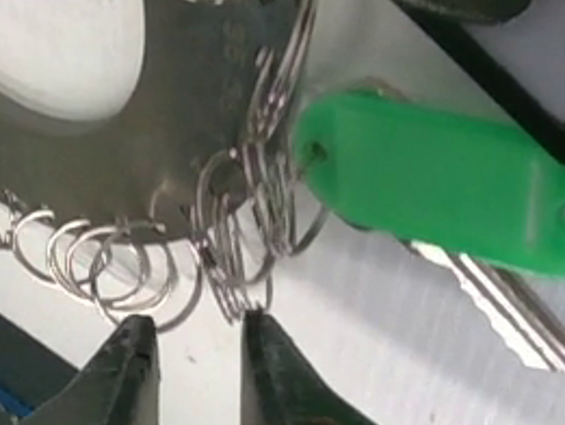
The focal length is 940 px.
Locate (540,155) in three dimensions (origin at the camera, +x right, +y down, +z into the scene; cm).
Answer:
(3.2, -0.7, 12.1)

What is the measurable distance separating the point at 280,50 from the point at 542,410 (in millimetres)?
71

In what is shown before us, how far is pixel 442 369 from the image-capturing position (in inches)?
6.37

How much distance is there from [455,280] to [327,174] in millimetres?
26

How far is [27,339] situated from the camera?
27.6cm

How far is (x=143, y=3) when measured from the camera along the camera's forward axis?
5.74 inches

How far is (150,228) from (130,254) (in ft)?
0.060

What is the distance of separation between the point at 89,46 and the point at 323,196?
54mm

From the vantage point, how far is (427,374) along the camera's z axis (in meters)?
0.165

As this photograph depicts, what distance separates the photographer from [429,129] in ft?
0.417

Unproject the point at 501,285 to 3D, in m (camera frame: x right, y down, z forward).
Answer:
(0.032, 0.011, 0.142)

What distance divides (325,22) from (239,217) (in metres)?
0.044

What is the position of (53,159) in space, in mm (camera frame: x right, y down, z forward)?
(-48, -11, 191)

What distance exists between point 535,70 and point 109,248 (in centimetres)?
11.2

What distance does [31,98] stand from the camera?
190 millimetres

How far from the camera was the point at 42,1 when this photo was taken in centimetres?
16.6

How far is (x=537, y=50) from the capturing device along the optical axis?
11.3 cm

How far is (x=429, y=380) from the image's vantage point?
0.166 meters
